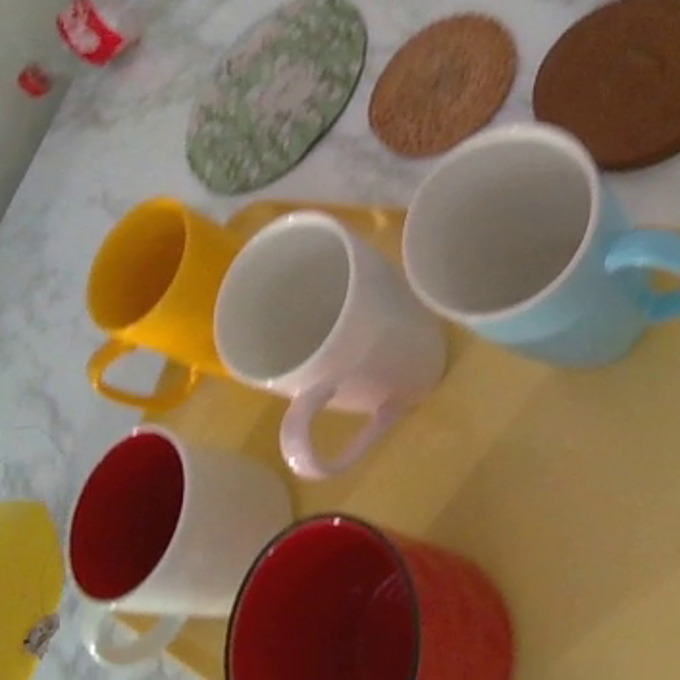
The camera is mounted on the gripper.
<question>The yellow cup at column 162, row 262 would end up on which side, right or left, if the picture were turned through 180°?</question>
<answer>right</answer>
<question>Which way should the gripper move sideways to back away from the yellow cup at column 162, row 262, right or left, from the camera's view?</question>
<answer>right</answer>
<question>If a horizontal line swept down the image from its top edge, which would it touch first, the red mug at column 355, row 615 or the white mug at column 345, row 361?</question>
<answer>the white mug</answer>
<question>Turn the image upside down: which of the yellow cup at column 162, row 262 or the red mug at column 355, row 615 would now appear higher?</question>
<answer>the red mug</answer>
